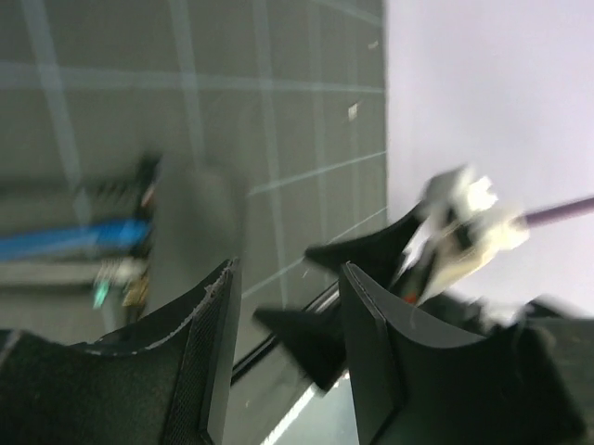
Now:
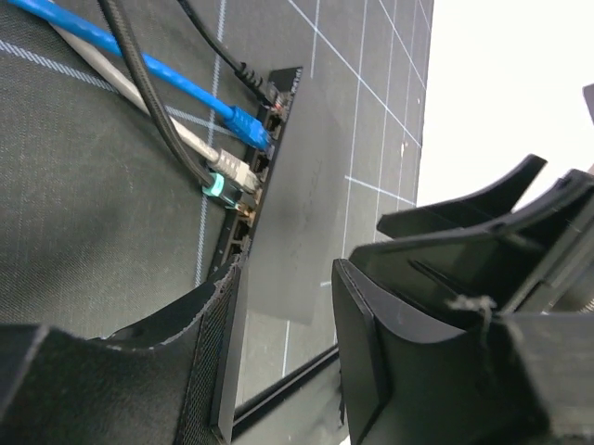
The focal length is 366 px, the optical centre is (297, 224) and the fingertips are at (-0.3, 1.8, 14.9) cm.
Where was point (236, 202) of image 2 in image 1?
[124, 294]
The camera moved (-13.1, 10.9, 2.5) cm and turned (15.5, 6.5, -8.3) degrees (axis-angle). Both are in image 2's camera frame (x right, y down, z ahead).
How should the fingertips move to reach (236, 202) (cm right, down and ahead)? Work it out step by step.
In image 1: (124, 294)
Lens distortion: small
Corrected for the turn = (124, 294) rotated by (-15.5, -6.5, 8.3) degrees = (34, 379)
Shift in x = 34 − 236 = -202 px
Pixels from centre = 34 − 297 = -263 px
Depth = (focal length × move right − pixels from centre × move ahead) ÷ shift = (366 × (-13.1) − (-263) × 2.5) ÷ (-202) = (-4794.6 − (-657.5)) ÷ (-202) = -4137.1 ÷ (-202) = 20.5 cm
Right of the camera = (x − centre x) × depth ÷ focal length = (236 − 297) × 20.5 ÷ 366 = -3.4 cm
Down from the camera = (y − centre y) × depth ÷ focal length = (202 − 224) × 20.5 ÷ 366 = -1.2 cm
Offset = (right, down, depth) − fingertips = (-3.4, -1.2, 20.5) − (-0.3, 1.8, 14.9) = (-3.1, -3.0, 5.6) cm
Between the fingers? no
